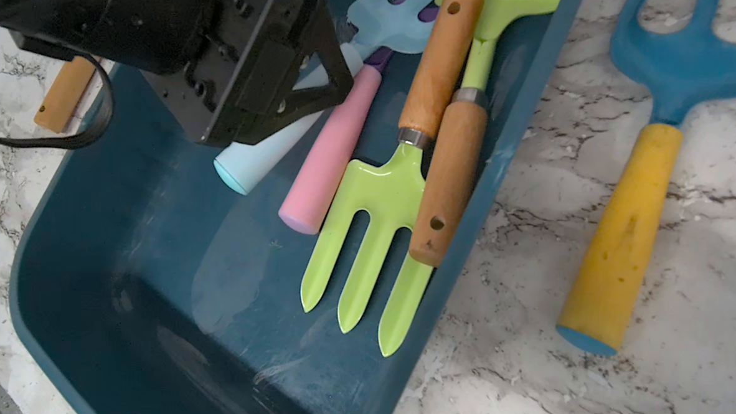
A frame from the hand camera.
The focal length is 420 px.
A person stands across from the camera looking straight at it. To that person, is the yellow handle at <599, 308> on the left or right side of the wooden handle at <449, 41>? left
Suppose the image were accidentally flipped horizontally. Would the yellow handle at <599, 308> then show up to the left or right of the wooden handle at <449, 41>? left
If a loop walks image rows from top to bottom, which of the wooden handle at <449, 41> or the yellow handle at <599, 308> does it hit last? the yellow handle
